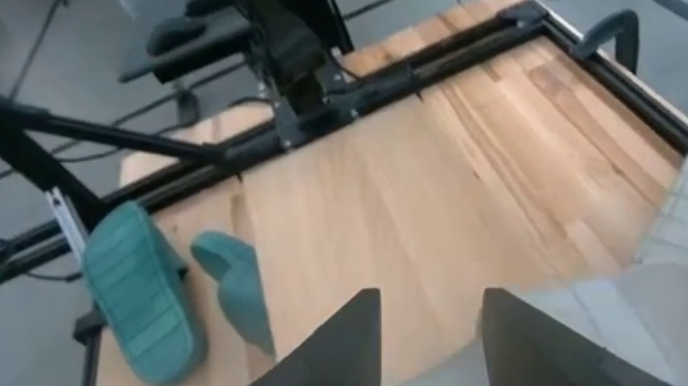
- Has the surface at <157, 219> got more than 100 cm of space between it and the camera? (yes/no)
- no
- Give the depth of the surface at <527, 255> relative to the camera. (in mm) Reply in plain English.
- The z-distance from the camera to the surface at <527, 255> is 338 mm.
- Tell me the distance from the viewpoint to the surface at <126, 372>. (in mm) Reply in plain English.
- The range from the camera to the surface at <126, 372> is 606 mm.
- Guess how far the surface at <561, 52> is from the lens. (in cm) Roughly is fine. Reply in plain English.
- The surface at <561, 52> has a depth from the camera of 69 cm.
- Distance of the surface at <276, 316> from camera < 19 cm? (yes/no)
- no
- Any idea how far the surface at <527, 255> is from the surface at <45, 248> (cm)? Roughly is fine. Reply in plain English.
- The vector from the surface at <527, 255> to the surface at <45, 248> has a length of 76 cm.
